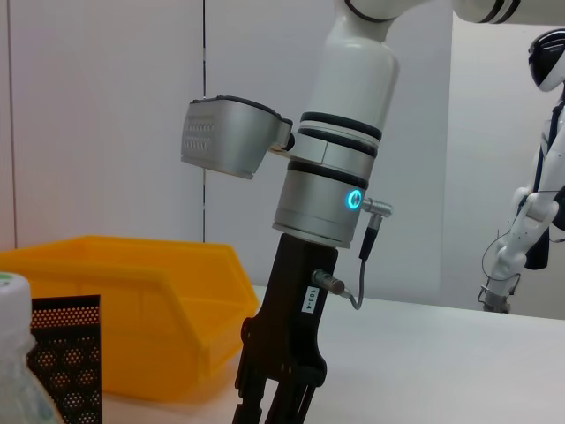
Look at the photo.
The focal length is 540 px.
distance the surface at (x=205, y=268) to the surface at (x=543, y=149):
1.729 m.
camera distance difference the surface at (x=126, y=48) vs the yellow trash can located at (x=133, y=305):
0.282 m.
